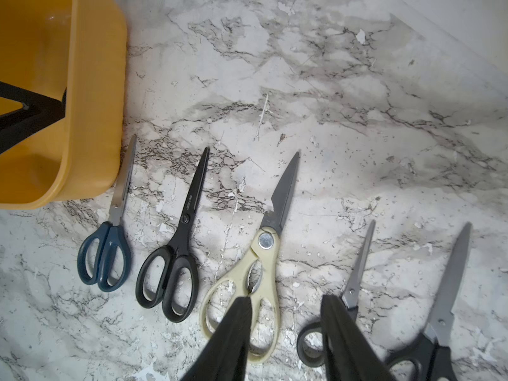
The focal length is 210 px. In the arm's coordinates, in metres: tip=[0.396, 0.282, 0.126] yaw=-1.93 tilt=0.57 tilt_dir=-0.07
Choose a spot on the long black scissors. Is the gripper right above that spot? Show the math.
Long black scissors: pixel (428, 352)
Going straight down, the gripper lands at: (302, 254)
Error right in the picture ~ 0.105 m
Error up in the picture ~ -0.069 m
Picture right, in the arm's axes = (cos(yaw), sin(yaw)) = (cos(-1.93), sin(-1.93)) = (-0.352, -0.936)
Picture up, in the arm's axes = (-sin(yaw), cos(yaw)) = (0.936, -0.352)
Move = error right * picture right + error up * picture up = 0.105 * (-0.352, -0.936) + (-0.069) * (0.936, -0.352) = (-0.102, -0.074) m
Target = tip + move = (0.396, 0.282) + (-0.102, -0.074) = (0.294, 0.208) m
Distance to move = sqrt((-0.102)**2 + (-0.074)**2) = 0.126 m
Lined up (within 0.02 m)? 0.126 >= 0.02, so no
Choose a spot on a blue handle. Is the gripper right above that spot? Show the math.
Blue handle: pixel (99, 234)
Going straight down, the gripper lands at: (302, 254)
Error right in the picture ~ -0.234 m
Error up in the picture ~ 0.012 m
Picture right, in the arm's axes = (cos(yaw), sin(yaw)) = (cos(-1.93), sin(-1.93)) = (-0.352, -0.936)
Picture up, in the arm's axes = (-sin(yaw), cos(yaw)) = (0.936, -0.352)
Move = error right * picture right + error up * picture up = -0.234 * (-0.352, -0.936) + 0.012 * (0.936, -0.352) = (0.094, 0.215) m
Target = tip + move = (0.396, 0.282) + (0.094, 0.215) = (0.490, 0.497) m
Distance to move = sqrt(0.094**2 + 0.215**2) = 0.235 m
Lined up (within 0.02 m)? 0.235 >= 0.02, so no
